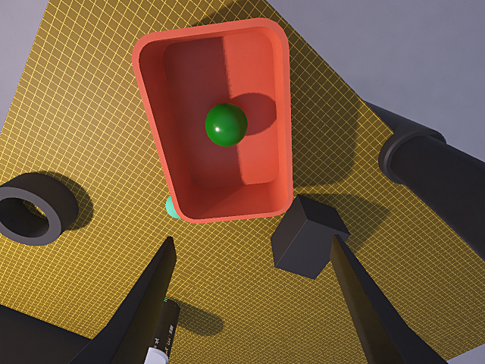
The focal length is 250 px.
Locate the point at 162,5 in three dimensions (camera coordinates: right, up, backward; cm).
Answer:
(-9.6, 20.9, -29.6)

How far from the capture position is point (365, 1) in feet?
3.36

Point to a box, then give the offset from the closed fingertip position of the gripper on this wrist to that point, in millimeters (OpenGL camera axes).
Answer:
[306, 237], offset (90, -47, -238)

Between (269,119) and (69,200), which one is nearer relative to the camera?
(269,119)

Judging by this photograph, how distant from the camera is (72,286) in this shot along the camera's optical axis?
524mm

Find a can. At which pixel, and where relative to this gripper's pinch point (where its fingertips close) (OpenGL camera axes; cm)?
(164, 333), offset (-15.5, -25.4, -34.4)

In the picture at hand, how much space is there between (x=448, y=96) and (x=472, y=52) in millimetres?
191

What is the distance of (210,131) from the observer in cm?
31.5

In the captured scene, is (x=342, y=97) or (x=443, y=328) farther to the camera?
(x=443, y=328)

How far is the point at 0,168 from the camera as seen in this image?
396 mm

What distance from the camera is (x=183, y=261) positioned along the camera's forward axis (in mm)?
491

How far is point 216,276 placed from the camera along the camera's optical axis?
51.0cm

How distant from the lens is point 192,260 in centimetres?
49.0

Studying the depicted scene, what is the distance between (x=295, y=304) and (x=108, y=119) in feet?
1.69

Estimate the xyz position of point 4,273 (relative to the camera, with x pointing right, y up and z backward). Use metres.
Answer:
(-0.484, -0.185, -0.506)

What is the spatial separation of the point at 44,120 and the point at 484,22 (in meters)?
1.60

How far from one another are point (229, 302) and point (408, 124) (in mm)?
482

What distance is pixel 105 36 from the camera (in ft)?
1.02

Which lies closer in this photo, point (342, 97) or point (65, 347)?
point (342, 97)

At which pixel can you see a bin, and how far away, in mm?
[206, 83], 334 mm

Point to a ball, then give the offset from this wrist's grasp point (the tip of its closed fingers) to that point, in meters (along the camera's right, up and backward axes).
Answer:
(226,124), offset (-0.025, 0.104, -0.172)
